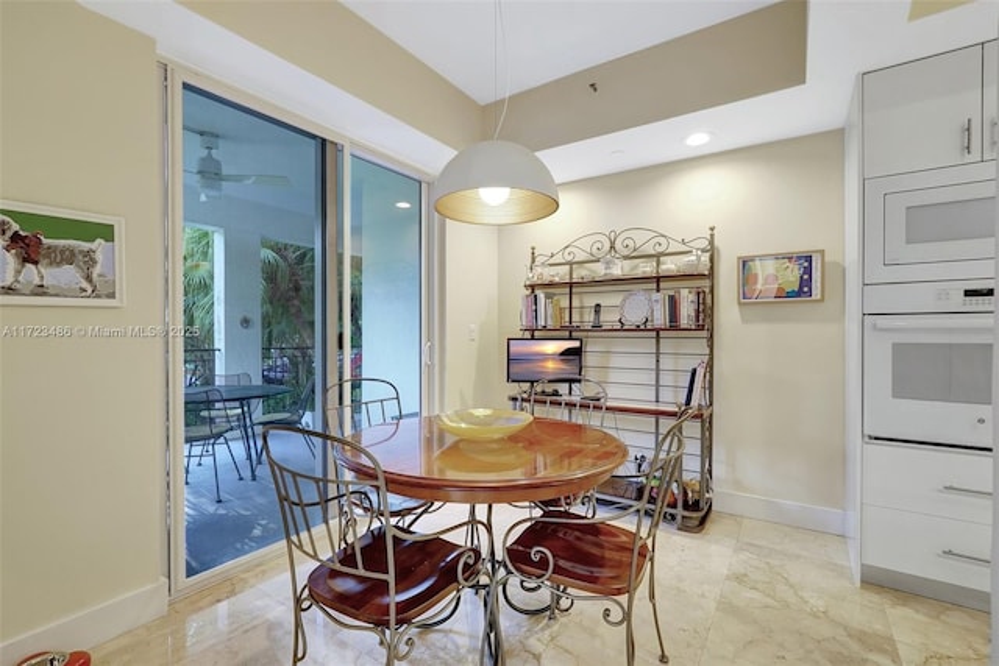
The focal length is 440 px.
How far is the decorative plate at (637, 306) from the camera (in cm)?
318.5
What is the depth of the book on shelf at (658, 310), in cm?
304.9
